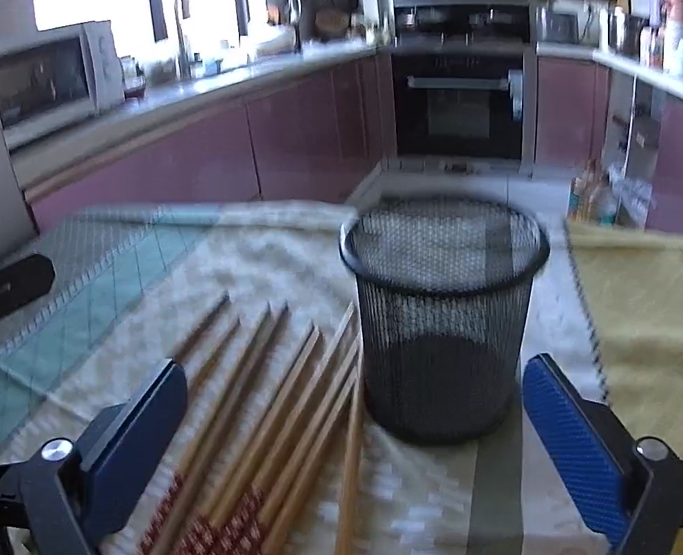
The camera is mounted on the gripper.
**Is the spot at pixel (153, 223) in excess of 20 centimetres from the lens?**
Yes

